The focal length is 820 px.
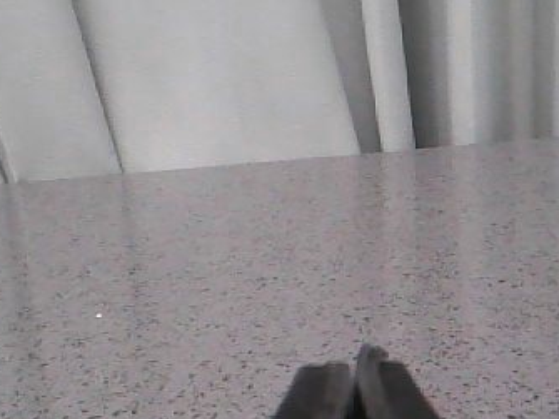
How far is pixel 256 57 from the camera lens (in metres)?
0.633

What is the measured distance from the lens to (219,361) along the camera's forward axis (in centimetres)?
34.9

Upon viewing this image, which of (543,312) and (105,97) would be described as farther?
(105,97)

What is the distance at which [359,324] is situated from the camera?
0.364 m

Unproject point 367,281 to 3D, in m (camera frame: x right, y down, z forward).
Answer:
(0.045, 0.036, 0.410)

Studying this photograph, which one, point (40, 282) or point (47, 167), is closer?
point (40, 282)

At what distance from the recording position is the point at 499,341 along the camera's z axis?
331 mm

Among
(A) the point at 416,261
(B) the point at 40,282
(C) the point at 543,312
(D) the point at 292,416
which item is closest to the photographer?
(D) the point at 292,416

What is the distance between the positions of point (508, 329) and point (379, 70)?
321 mm

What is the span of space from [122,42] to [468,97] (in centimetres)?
26.8

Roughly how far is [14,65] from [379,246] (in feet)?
1.129

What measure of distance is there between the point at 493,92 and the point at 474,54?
0.132 feet

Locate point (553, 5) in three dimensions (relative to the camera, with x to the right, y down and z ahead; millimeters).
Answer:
(208, -155, 613)

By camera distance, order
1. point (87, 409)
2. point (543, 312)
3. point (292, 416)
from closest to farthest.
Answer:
point (292, 416), point (87, 409), point (543, 312)

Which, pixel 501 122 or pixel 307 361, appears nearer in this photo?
pixel 307 361

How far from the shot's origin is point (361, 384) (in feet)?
0.349

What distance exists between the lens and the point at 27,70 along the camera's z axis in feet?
2.119

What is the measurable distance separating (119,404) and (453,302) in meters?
0.153

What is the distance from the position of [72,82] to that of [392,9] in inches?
9.86

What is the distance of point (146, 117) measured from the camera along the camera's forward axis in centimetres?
66.1

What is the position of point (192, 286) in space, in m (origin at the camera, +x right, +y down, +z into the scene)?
(-0.045, 0.040, 0.433)

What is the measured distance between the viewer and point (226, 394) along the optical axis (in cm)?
32.2

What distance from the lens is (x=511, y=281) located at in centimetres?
38.6
